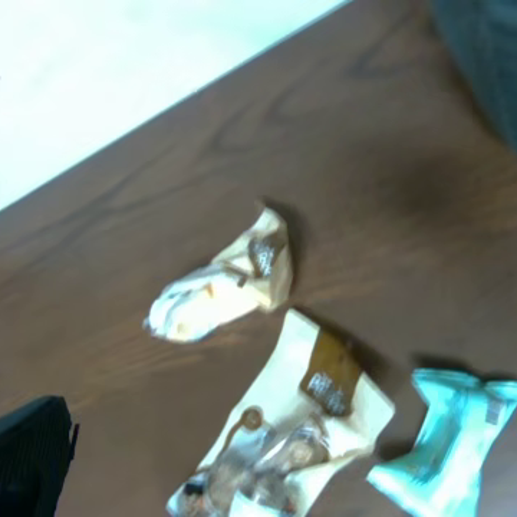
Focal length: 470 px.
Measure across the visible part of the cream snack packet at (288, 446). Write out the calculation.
Real size ≈ 11.8 cm
Endpoints: (232, 411), (332, 475)
Size in pixels = √((332 - 232)² + (475 - 411)²) = 119 px
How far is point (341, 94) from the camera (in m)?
0.531
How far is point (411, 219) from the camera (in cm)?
45.6
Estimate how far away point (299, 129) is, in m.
0.541
